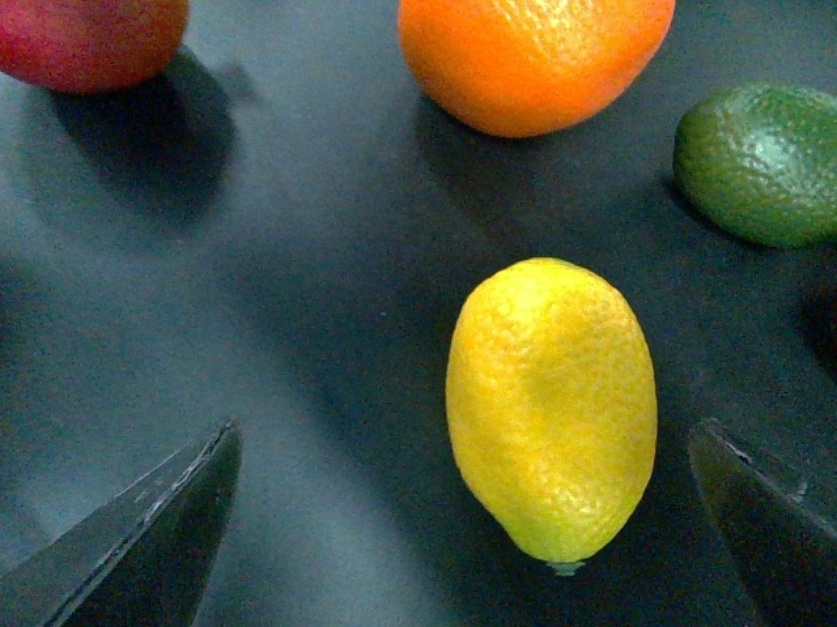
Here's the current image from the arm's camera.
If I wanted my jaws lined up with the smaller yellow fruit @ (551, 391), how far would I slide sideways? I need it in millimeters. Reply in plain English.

The sideways correction needed to align the end effector with the smaller yellow fruit @ (551, 391) is 25 mm right.

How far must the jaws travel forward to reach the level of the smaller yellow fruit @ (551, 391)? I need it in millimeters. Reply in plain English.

Along the tool axis, the smaller yellow fruit @ (551, 391) sits beyond the tool tip by 26 mm.

